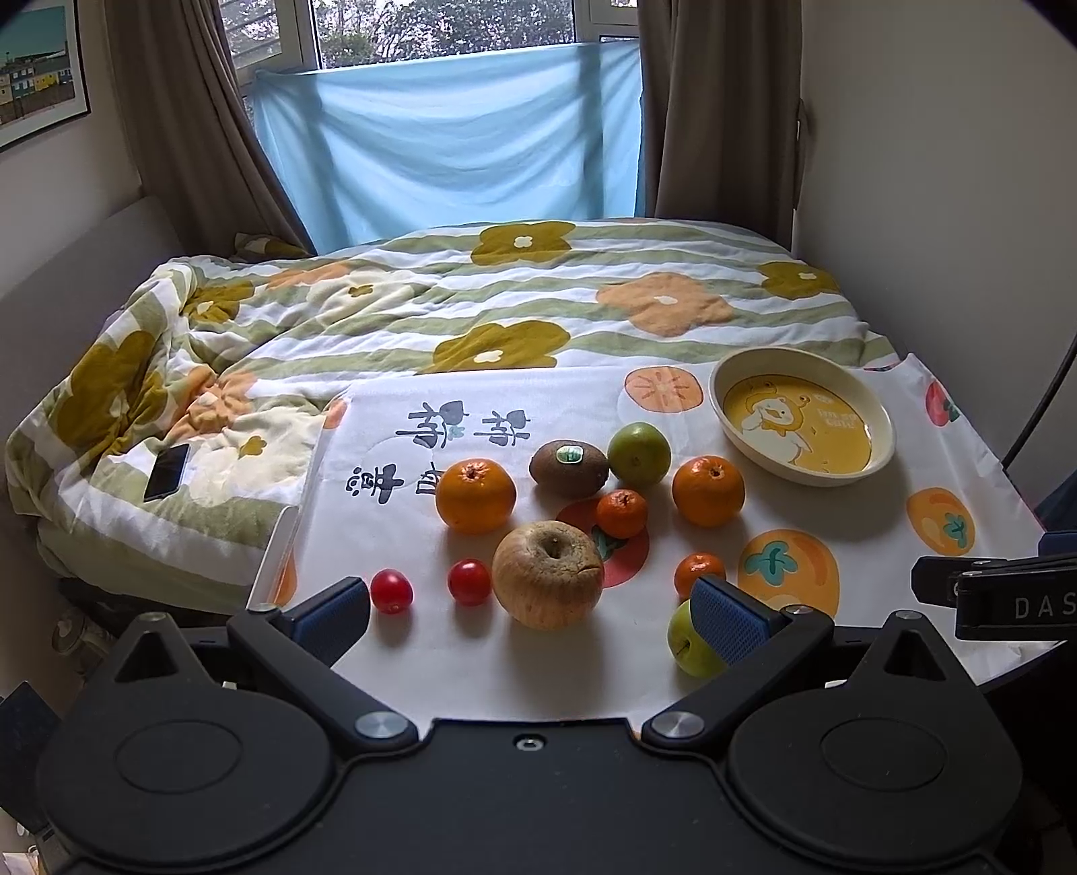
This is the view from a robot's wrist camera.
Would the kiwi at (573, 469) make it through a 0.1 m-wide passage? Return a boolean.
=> True
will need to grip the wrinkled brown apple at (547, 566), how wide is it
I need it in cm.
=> About 7.0 cm
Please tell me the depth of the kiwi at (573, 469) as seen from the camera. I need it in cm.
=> About 39.4 cm
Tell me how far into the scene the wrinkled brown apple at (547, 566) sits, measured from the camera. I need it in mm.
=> About 300 mm
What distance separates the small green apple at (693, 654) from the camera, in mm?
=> About 281 mm
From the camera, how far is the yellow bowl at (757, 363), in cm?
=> About 50.3 cm
